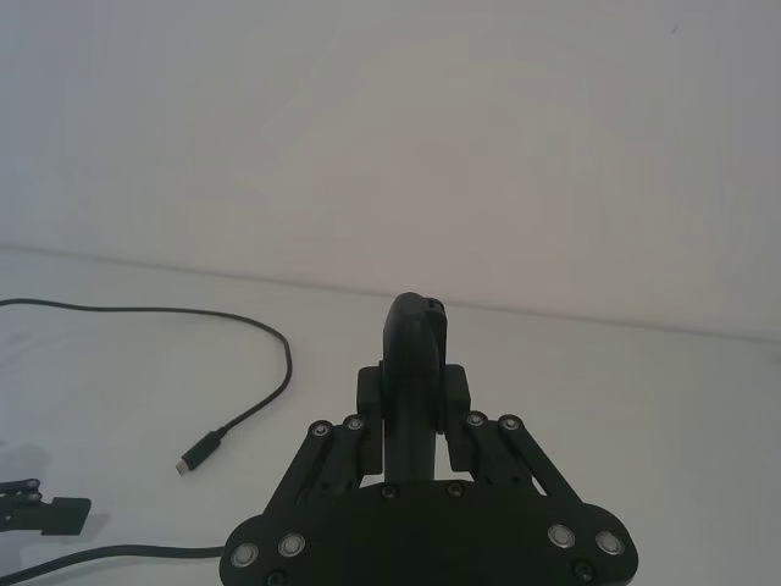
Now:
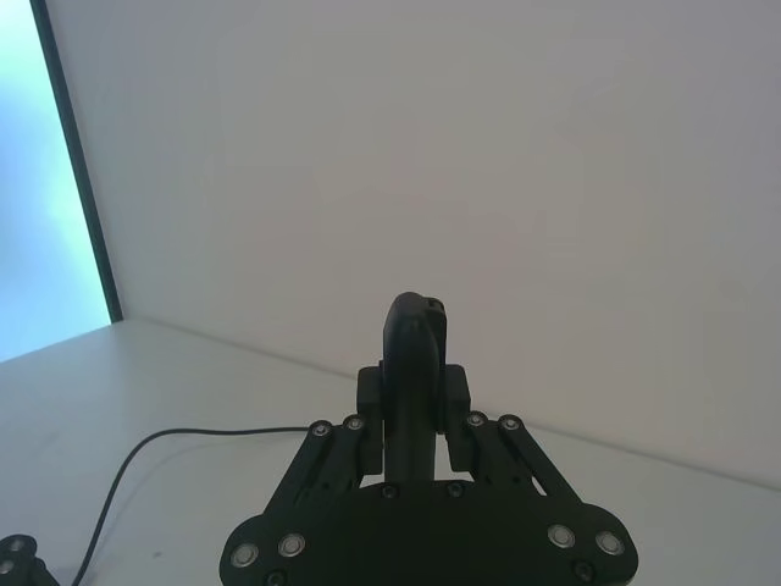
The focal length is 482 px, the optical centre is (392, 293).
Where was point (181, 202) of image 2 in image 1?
out of view
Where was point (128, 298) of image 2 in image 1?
out of view
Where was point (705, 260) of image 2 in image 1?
[549, 118]
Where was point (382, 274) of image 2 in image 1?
[246, 153]
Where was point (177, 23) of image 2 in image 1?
out of view
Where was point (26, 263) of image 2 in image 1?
out of view
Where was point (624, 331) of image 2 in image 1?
[482, 193]
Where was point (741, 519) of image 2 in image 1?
[576, 342]
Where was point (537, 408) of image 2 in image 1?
[408, 279]
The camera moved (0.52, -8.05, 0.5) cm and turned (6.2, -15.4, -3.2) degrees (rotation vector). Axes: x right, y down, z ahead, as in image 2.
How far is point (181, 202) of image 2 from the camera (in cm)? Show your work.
In image 1: out of view, so can't triangulate
Estimated depth: about 72.9 cm
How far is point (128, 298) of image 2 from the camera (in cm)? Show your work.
In image 1: out of view, so can't triangulate
Estimated depth: about 89.7 cm
